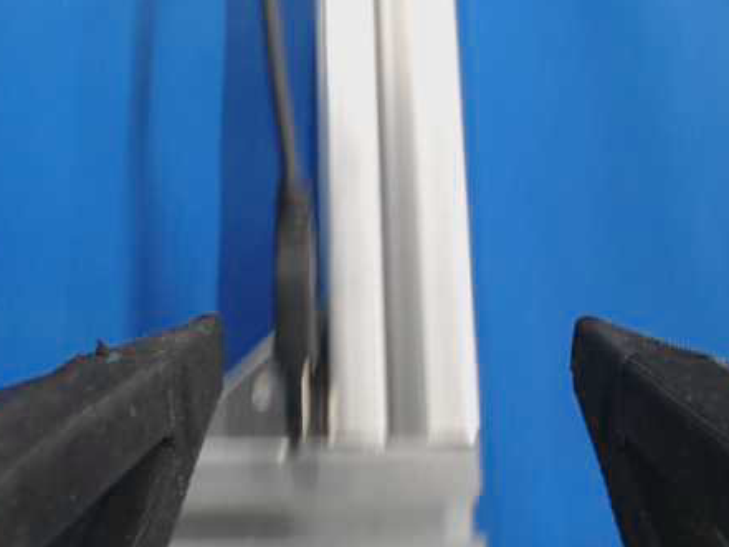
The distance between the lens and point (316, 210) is 25.0 cm.
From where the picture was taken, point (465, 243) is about 22.6 cm away.
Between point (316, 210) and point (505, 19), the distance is 8.1 cm.
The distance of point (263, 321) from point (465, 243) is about 5.1 cm.
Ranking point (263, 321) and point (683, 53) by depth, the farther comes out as point (683, 53).
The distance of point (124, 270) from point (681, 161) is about 14.5 cm.
